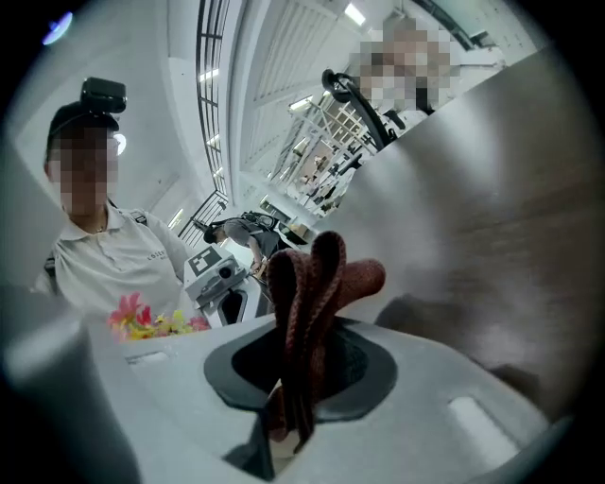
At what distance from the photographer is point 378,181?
11.26 inches

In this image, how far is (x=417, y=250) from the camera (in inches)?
5.00

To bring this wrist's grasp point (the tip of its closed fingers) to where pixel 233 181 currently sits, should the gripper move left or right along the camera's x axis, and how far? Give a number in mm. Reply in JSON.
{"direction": "left", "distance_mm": 2116}

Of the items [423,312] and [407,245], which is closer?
[423,312]

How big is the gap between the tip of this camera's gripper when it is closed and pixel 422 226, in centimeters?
16.1

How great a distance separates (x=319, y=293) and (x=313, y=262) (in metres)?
0.019

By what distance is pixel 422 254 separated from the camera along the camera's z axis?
0.392 ft

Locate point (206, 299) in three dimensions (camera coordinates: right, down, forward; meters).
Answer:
(-0.151, 0.086, 0.187)

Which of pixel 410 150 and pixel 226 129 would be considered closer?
pixel 410 150

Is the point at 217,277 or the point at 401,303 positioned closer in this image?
the point at 401,303

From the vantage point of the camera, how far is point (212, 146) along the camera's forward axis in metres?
3.043

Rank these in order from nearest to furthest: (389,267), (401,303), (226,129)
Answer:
1. (401,303)
2. (389,267)
3. (226,129)

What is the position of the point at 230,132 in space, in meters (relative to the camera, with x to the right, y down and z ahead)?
(-1.460, -2.168, 2.209)

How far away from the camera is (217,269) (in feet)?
0.660

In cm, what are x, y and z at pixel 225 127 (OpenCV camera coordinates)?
(-145.9, -214.1, 200.7)

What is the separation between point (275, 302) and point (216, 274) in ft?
0.562

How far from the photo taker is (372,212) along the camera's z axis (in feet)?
0.789

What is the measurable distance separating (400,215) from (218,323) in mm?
296

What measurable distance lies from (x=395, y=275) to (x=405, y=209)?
10.0 cm

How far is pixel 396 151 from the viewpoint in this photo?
28.6 centimetres

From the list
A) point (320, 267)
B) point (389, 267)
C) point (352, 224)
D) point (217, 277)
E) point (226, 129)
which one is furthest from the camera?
point (226, 129)

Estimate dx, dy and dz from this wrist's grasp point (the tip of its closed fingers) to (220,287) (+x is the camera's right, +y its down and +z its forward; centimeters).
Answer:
(-12.0, 1.5, 8.8)

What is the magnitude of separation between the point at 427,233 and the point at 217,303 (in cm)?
28.5

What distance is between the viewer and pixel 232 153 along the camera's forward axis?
2.752 metres

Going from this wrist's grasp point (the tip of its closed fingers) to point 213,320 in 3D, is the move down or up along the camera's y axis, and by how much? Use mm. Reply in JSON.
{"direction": "down", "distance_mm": 59}

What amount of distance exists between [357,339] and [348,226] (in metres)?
0.243

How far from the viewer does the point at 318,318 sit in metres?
0.079
